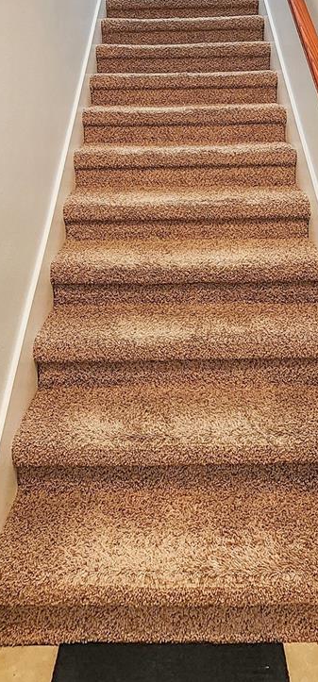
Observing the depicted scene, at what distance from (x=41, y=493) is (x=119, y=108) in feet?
5.69

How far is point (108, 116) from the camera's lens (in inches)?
98.7

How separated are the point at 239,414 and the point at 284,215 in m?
0.85

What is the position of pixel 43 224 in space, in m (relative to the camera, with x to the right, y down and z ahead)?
(-0.37, -0.38, 1.91)

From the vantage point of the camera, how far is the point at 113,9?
3.17 meters

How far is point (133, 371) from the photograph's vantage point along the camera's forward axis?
5.76 ft

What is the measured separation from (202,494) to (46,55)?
4.83ft

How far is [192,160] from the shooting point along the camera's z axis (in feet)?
7.63

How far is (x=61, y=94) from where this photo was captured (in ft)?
7.09

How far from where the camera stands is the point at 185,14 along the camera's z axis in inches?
125

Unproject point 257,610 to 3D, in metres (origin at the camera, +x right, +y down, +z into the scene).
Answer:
(0.21, 0.58, 1.32)

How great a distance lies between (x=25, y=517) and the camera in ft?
4.91

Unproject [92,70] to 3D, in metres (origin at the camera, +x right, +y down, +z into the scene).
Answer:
(-0.32, -1.28, 2.76)

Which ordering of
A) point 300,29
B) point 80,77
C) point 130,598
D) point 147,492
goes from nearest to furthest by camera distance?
point 130,598
point 147,492
point 300,29
point 80,77

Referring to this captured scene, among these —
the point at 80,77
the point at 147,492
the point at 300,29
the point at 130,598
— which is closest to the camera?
the point at 130,598

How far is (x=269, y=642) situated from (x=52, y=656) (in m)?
0.47

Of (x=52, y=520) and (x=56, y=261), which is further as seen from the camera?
(x=56, y=261)

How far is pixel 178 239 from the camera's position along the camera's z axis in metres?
2.12

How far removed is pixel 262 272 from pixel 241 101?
3.80 ft

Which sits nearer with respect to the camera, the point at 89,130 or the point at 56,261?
the point at 56,261

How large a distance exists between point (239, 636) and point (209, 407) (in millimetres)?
559

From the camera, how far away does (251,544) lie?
4.53 feet

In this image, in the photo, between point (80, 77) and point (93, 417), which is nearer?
point (93, 417)
